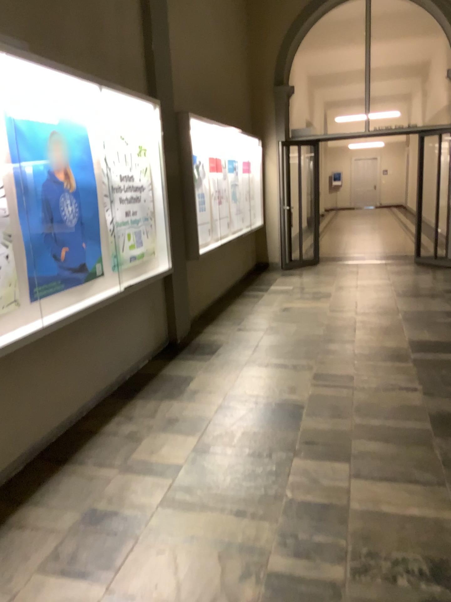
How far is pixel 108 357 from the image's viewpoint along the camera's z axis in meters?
3.74

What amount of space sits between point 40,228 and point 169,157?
2.04 m

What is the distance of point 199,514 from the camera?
2.28 meters

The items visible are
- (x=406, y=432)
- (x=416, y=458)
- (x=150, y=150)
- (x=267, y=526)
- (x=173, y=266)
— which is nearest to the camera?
(x=267, y=526)

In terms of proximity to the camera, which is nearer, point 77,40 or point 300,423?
point 300,423

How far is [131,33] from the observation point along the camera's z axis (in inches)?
160

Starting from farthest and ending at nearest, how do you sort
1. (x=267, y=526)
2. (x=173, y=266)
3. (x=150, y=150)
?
1. (x=173, y=266)
2. (x=150, y=150)
3. (x=267, y=526)

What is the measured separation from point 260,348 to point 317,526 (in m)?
2.38

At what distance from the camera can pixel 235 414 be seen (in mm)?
3256

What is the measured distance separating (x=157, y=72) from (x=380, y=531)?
3992mm

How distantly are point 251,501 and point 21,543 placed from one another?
1.03 meters

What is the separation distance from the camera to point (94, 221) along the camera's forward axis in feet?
11.2

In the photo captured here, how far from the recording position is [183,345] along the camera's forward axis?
4.76 m

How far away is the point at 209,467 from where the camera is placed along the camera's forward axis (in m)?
2.65

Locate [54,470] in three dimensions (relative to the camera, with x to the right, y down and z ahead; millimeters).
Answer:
(-922, 950, 2691)

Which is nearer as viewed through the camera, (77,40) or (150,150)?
(77,40)

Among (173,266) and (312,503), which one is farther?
(173,266)

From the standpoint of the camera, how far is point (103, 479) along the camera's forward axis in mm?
2596

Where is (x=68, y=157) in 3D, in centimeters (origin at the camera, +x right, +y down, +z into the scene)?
(-98, -86, 312)

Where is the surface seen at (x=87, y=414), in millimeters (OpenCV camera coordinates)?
(-935, 811, 3381)

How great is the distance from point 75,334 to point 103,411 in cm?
58

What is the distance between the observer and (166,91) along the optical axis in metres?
4.57

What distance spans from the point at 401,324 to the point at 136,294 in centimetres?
262
